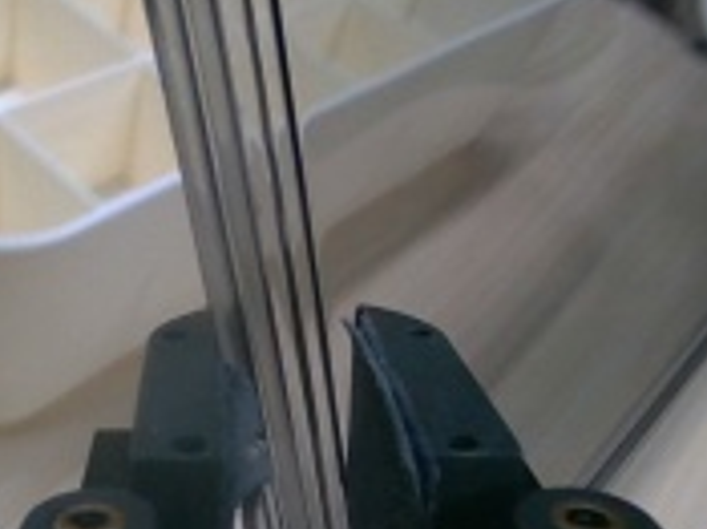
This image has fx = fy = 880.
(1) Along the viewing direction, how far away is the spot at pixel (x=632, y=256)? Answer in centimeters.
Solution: 39 centimeters.
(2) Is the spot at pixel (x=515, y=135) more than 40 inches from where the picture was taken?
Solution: Nope.
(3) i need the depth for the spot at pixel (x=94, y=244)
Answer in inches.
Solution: 7 inches.
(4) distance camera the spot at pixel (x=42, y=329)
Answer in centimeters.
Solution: 19 centimeters.
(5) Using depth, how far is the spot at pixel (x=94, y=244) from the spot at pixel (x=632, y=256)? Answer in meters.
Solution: 0.27 meters.
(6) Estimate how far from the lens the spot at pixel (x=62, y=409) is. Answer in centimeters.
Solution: 23 centimeters.
